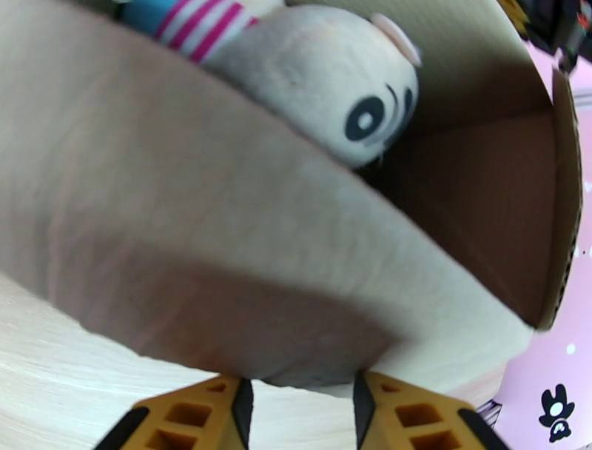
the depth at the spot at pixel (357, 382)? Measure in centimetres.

8.5 cm

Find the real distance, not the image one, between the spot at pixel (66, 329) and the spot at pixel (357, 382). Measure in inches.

6.8 in

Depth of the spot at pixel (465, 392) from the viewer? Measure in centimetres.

38.2 cm

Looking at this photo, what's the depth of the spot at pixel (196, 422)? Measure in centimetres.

7.1 cm

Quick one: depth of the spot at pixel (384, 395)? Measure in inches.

2.8 in

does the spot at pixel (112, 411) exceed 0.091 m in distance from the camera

yep

